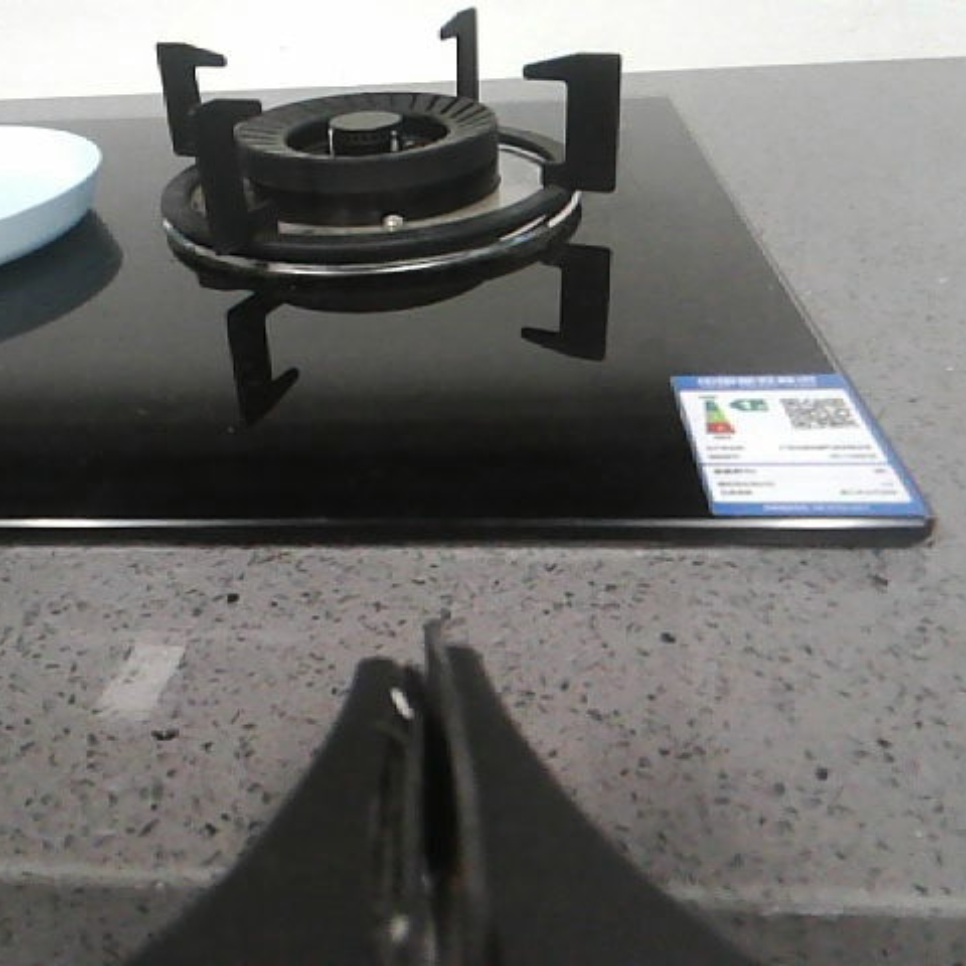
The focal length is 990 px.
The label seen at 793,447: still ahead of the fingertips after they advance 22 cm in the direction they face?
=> No
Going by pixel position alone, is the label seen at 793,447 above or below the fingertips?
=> Above
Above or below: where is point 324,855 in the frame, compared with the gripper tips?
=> Below
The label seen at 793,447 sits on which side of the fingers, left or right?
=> Right
